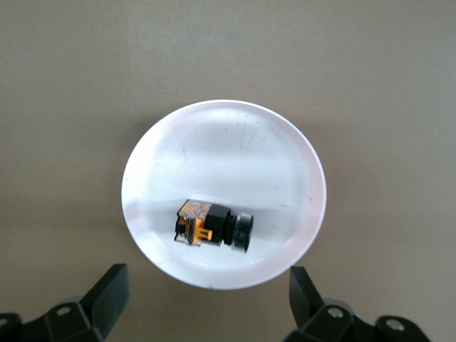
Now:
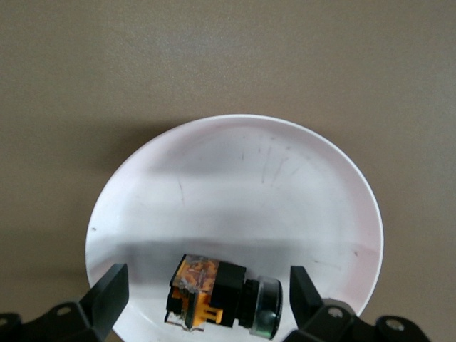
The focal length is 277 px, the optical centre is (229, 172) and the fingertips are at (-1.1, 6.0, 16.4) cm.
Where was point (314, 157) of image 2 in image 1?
[276, 129]
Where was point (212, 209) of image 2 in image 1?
[206, 167]
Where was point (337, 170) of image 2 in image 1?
[292, 138]
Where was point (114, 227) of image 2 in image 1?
[139, 179]
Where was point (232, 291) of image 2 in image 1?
[218, 219]
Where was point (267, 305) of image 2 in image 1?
[241, 229]
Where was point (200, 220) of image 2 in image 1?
[198, 175]
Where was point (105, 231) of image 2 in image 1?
[134, 182]
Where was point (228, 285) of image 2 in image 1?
[216, 216]
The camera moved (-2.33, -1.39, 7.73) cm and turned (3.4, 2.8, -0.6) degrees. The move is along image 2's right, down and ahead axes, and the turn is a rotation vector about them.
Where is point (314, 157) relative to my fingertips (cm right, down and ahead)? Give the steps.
In image 1: (276, 129)
Lens distortion: small
Without the rotation = (276, 129) rotated by (-3.4, -2.8, 0.6) degrees = (262, 146)
Disparity in x = 262 - 314 = -52 px
Pixels from centre = 262 - 229 = 33 px
Depth = (focal length * move right - pixels from centre * move ahead) / disparity = (277 * (-2.33) - 33 * 7.73) / (-52) = (-645.41 - 255.09) / (-52) = -900.5 / (-52) = 17.3 cm
Right of the camera = (x - centre x) * depth / focal length = (314 - 229) * 17.3 / 277 = 5.3 cm
Down from the camera = (y - centre y) * depth / focal length = (157 - 172) * 17.3 / 277 = -0.9 cm
From the fingertips = (right, down, depth) - fingertips = (5.3, -0.9, 17.3) - (-1.1, 6.0, 16.4) = (6.4, -6.9, 0.9) cm
Is that point where the fingertips would close? no
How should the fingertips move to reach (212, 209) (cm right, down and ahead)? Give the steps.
In image 1: (206, 167)
Lens distortion: small
Without the rotation = (206, 167) rotated by (-3.4, -2.8, 0.6) degrees = (192, 183)
Disparity in y = 183 - 209 = -26 px
Pixels from centre = 183 - 172 = 11 px
Depth = (focal length * move down - pixels from centre * move ahead) / disparity = (277 * (-1.39) - 11 * 7.73) / (-26) = (-385.03 - 85.03) / (-26) = -470.06 / (-26) = 18.1 cm
Right of the camera = (x - centre x) * depth / focal length = (212 - 229) * 18.1 / 277 = -1.1 cm
Down from the camera = (y - centre y) * depth / focal length = (209 - 172) * 18.1 / 277 = 2.4 cm
From the fingertips = (right, down, depth) - fingertips = (-1.1, 2.4, 18.1) - (-1.1, 6.0, 16.4) = (0.0, -3.6, 1.7) cm
Is that point where the fingertips would close? no
